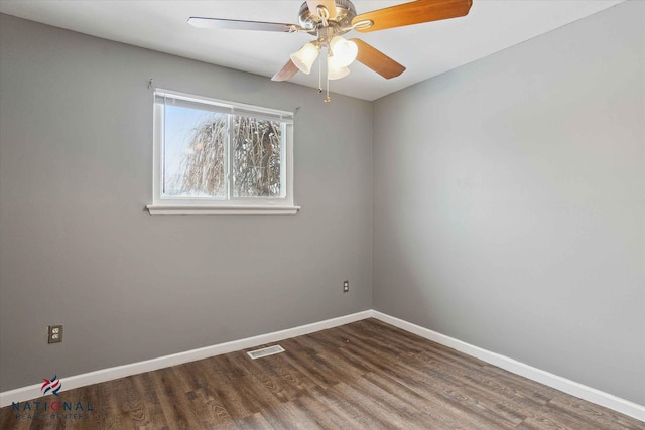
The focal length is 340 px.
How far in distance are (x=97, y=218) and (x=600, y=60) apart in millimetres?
3408

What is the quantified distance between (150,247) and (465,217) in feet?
8.23

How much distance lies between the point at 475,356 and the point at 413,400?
35.3 inches

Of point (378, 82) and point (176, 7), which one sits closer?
point (176, 7)

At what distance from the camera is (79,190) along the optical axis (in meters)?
2.31

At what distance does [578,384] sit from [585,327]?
1.21ft

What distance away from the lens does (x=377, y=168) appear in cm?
373

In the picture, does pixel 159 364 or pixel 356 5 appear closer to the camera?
pixel 356 5

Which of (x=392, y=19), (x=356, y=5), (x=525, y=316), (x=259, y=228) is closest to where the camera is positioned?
(x=392, y=19)

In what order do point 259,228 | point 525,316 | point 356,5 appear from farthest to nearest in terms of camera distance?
point 259,228
point 525,316
point 356,5

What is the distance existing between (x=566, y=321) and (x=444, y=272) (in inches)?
37.6

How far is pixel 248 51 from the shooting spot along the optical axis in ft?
8.54

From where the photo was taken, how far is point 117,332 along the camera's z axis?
2.43m

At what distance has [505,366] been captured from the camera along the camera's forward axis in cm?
257

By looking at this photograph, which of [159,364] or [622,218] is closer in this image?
[622,218]

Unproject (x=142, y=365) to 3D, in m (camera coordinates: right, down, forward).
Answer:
(-1.31, 1.10, 2.50)

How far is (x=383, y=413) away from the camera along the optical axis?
204 cm

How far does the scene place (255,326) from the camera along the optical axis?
3029 mm

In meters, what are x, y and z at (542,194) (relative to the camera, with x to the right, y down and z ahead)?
(1.52, -0.14, 2.37)

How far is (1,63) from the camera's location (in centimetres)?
209

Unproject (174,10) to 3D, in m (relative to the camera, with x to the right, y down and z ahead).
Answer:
(-0.89, -1.24, 2.07)

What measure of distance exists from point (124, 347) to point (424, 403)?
2.09 meters

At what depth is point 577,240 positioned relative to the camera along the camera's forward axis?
2.20 m
